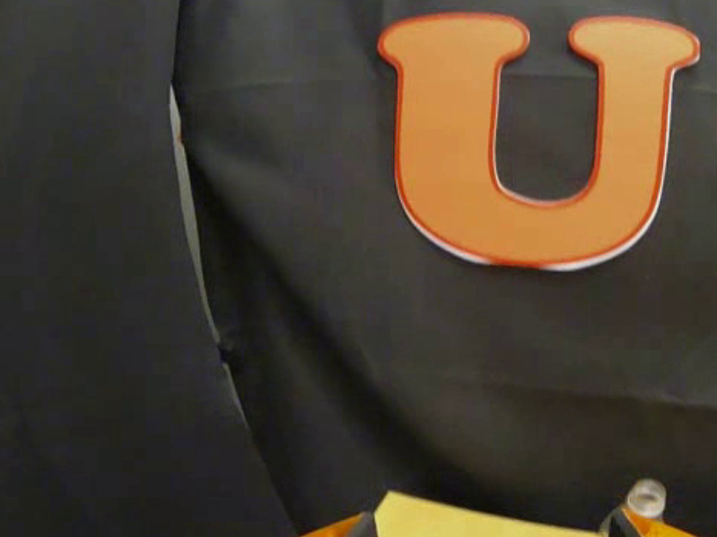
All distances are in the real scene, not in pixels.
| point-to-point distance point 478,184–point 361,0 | 276 millimetres |
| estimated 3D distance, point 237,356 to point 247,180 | 256 millimetres |
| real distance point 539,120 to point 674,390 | 333 millimetres |
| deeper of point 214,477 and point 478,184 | Point 214,477 |
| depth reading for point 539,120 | 418 millimetres |
